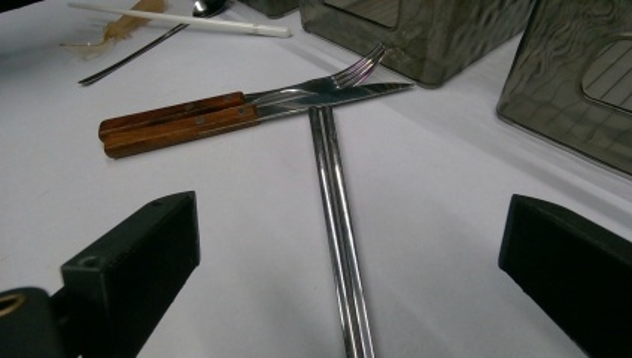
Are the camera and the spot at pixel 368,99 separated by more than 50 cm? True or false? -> False
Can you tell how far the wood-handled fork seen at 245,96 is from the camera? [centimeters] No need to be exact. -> 23 cm
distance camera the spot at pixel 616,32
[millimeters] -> 137 mm
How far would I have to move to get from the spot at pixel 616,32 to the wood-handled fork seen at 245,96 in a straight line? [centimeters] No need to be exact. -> 20 cm
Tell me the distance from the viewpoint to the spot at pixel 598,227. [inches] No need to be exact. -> 3 in
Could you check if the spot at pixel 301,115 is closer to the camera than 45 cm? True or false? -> True
